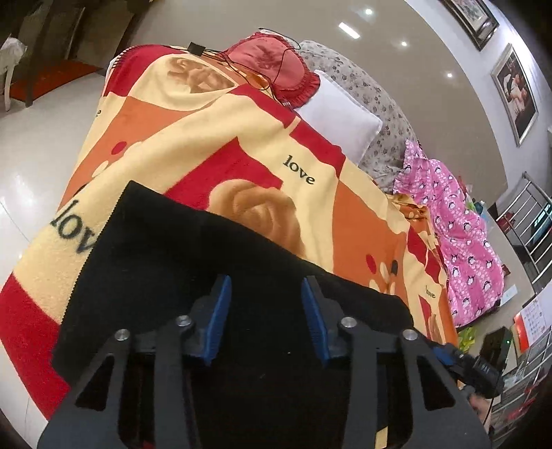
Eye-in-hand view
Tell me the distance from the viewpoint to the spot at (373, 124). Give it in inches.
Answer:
31in.
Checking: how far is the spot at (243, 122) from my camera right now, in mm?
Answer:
247mm.
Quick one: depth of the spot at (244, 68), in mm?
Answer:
635mm.
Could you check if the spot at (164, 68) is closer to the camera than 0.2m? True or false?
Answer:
False.
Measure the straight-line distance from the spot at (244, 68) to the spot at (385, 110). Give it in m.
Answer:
0.71m.
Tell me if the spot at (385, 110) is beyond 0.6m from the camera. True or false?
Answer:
True.
